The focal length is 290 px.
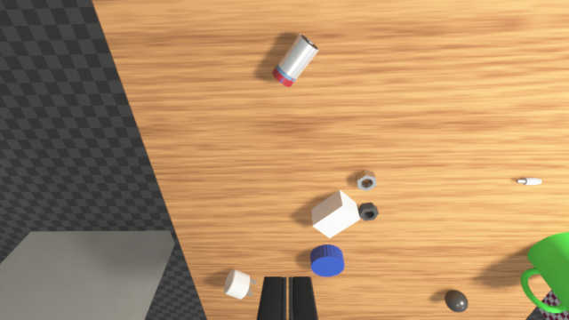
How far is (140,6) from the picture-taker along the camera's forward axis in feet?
1.00

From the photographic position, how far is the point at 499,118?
367 millimetres

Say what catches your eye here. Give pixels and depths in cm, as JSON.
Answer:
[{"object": "plug", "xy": [529, 180], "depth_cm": 41.1}, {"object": "nut", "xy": [366, 184], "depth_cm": 42.5}, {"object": "block", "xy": [334, 214], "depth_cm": 42.2}, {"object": "cap", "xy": [326, 260], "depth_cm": 49.7}, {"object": "battery", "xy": [295, 60], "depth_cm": 30.6}, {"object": "ball", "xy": [456, 300], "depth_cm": 55.2}]

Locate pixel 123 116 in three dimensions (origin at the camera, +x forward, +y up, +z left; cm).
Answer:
(133.6, 19.9, 73.1)

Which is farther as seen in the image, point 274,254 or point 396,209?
point 274,254

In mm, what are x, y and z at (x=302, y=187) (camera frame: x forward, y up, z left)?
(438, -40, -27)

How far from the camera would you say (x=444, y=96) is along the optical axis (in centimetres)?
35.2

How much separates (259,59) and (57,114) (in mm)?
1423

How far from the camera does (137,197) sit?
1624 millimetres

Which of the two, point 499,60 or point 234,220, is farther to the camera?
point 234,220

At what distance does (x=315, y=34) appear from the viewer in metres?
0.32

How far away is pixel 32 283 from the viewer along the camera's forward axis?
4.951ft

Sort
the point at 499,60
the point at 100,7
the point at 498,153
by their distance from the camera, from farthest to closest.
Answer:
the point at 498,153 > the point at 499,60 > the point at 100,7

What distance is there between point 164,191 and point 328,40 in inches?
12.54

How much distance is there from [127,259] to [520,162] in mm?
1772

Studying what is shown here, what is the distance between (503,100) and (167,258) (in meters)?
1.79

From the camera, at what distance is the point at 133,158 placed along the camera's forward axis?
1.47 metres

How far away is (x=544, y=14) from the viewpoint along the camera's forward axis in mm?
300
